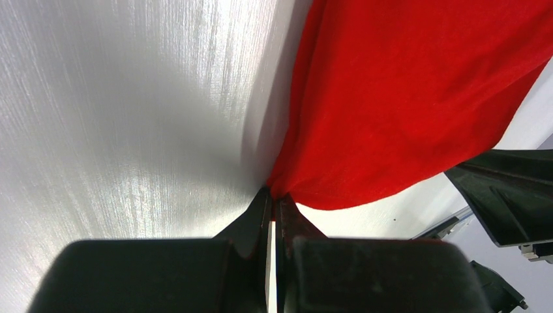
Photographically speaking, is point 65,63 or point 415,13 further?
point 415,13

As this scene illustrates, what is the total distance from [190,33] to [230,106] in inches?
1.15

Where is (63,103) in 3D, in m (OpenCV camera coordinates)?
(-0.055, -0.014, 0.073)

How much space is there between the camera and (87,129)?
0.080 meters

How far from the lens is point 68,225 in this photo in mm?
97

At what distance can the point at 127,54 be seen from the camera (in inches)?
2.88

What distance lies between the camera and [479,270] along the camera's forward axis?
0.446 metres

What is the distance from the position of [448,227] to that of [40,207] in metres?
0.610

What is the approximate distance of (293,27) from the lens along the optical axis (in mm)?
94

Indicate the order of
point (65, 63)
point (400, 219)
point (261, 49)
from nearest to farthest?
point (65, 63) → point (261, 49) → point (400, 219)

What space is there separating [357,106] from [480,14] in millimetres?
76

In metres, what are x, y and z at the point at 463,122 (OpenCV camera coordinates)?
(0.130, -0.024, 0.194)

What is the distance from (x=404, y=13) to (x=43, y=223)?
6.00 inches

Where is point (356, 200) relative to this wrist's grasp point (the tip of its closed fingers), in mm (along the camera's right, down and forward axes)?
(54, 9, 29)

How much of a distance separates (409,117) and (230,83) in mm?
110

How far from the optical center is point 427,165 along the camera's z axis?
19.8cm

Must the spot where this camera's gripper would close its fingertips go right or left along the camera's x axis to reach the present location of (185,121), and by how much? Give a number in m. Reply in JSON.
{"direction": "left", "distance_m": 0.028}

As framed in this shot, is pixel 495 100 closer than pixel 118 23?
No

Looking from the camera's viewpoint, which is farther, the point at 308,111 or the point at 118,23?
the point at 308,111

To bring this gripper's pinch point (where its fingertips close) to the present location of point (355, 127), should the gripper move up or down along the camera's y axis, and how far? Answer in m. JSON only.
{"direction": "up", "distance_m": 0.033}

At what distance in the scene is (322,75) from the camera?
0.110 m

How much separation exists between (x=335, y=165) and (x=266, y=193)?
0.140ft

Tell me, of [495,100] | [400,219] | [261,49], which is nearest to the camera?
[261,49]

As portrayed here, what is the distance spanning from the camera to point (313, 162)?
13.7cm

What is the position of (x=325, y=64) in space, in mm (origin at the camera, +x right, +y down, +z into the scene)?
(19, -35, 108)

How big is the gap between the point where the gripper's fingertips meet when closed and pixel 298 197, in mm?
15

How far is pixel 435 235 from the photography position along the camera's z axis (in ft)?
1.675
